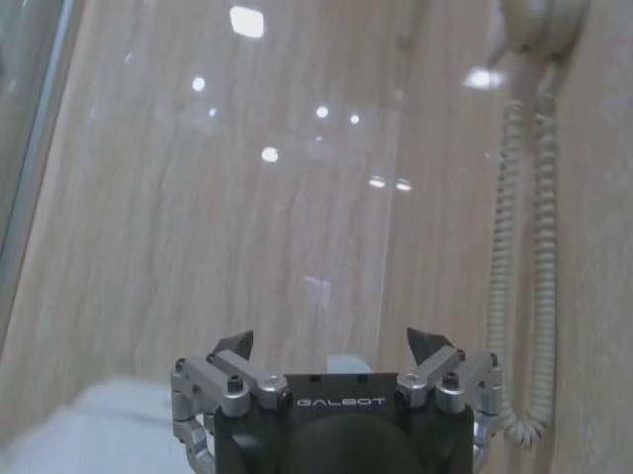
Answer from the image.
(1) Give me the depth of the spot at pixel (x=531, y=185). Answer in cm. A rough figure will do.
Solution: 36 cm
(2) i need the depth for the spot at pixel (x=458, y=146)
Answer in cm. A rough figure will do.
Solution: 59 cm
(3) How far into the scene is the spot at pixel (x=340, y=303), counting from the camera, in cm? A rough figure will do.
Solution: 98 cm
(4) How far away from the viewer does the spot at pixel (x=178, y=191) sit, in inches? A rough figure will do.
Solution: 39 in
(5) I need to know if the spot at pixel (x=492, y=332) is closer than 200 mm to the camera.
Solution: No
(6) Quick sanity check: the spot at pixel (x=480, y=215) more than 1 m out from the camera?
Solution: No
